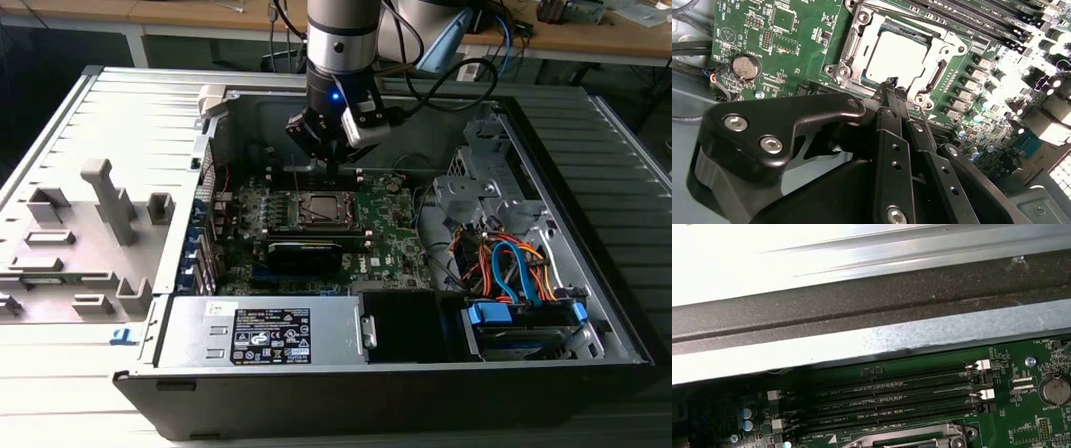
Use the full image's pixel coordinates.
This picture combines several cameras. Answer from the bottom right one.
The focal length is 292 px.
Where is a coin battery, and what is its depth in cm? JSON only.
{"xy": [1055, 390], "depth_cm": 21.2}
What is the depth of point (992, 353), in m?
0.218
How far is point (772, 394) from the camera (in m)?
0.201
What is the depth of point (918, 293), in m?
0.070
